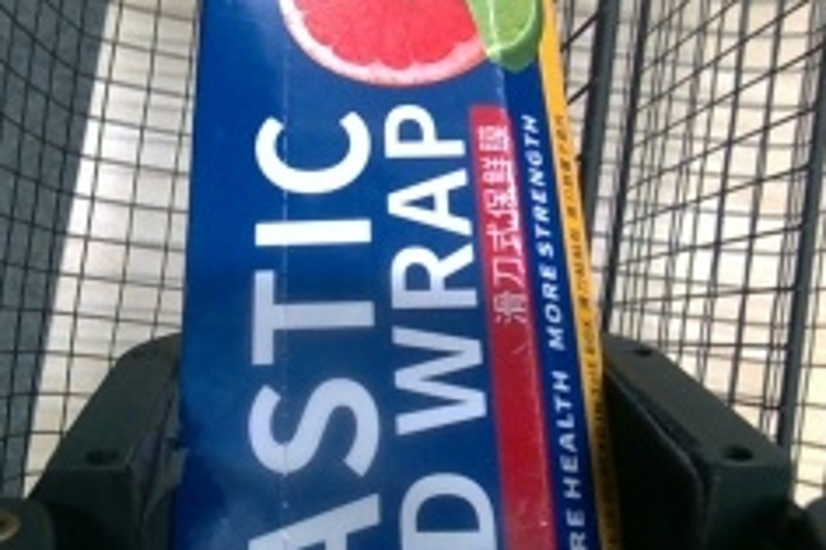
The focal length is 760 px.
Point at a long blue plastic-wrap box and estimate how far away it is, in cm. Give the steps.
Pixel: (383, 355)
Edge pixels: (183, 339), (600, 339)
Apparent span = 600 - 183 = 417 px
Physical span ≈ 4.8 cm
Distance = focal length * physical span / apparent span = 760 * 4.8 / 417 = 8.7 cm
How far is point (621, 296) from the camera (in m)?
0.306
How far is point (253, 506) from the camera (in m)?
0.084
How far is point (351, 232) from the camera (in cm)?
9.1
